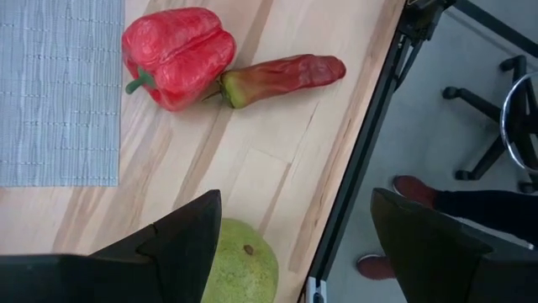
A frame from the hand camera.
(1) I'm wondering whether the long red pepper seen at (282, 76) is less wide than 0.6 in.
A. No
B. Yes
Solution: A.
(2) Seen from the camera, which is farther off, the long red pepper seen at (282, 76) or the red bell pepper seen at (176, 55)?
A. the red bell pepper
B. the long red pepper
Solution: B.
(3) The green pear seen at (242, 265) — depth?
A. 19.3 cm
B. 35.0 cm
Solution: A.
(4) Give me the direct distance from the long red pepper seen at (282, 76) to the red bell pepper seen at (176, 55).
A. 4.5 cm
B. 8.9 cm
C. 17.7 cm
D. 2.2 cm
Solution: B.
